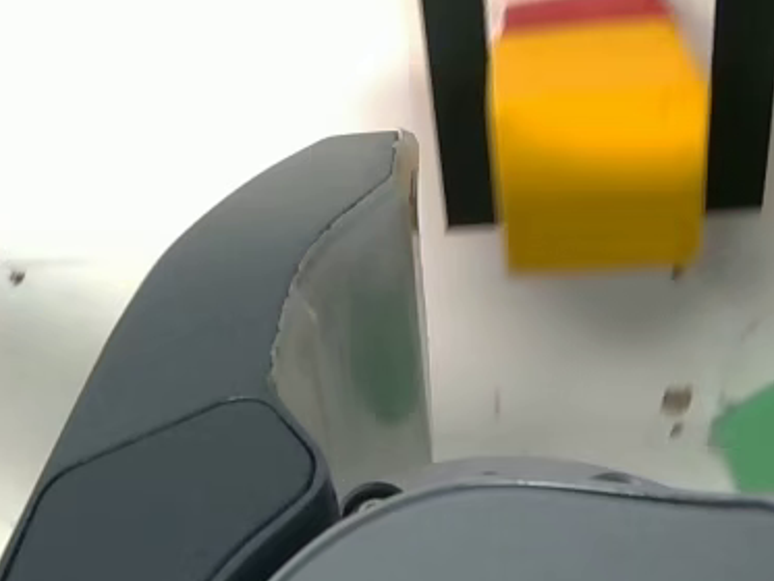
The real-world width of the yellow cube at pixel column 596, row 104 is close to 41 millimetres.
